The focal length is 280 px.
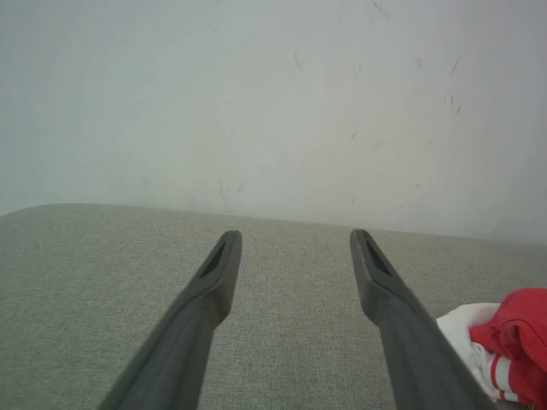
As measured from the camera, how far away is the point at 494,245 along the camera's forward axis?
41.1 cm

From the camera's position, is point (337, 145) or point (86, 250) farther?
point (337, 145)

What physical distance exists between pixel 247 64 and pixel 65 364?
0.437 m

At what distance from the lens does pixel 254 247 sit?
1.144 ft

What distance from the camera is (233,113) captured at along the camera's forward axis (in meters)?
0.499

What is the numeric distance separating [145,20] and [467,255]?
597 mm

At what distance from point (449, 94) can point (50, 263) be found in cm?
61.4

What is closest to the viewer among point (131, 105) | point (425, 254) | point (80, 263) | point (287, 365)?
point (287, 365)

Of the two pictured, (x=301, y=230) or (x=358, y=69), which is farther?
(x=358, y=69)

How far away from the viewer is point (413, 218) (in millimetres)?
579

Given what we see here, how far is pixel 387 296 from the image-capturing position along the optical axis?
0.234ft

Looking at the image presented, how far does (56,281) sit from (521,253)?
0.601m

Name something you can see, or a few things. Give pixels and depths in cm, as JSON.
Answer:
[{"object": "white wall", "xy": [308, 102], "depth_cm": 48.2}]

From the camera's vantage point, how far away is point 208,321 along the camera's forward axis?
3.10 inches

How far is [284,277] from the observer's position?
29.9 centimetres

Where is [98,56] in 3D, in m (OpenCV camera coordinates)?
(-0.281, -0.239, 0.469)

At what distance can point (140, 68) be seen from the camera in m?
0.473

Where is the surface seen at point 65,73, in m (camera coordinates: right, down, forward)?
(-0.343, -0.217, 0.485)
